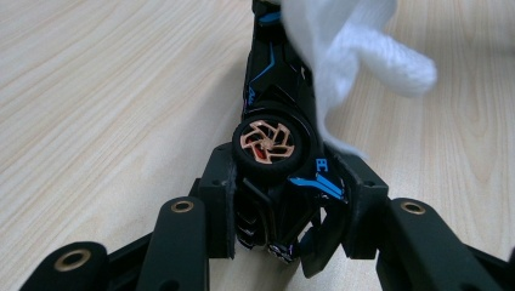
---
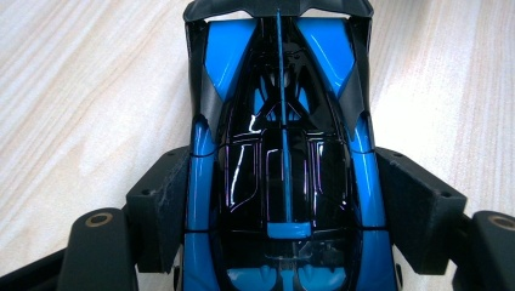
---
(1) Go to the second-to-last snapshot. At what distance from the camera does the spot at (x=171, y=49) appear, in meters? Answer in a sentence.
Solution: It's about 0.207 m away.
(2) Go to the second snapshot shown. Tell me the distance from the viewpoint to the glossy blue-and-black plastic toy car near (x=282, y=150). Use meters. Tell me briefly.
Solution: Around 0.078 m.
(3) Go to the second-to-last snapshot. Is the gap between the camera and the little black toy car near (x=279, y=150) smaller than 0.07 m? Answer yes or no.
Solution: no
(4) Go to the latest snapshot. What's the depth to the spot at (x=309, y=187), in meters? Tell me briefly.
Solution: Roughly 0.076 m from the viewpoint.
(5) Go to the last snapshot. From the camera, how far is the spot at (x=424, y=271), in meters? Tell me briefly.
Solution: About 0.067 m.
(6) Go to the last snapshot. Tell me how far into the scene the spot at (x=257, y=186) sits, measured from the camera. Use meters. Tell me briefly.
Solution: Maybe 0.077 m.
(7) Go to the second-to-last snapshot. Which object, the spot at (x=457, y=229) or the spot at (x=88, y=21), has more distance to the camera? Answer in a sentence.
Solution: The spot at (x=88, y=21) is farther.
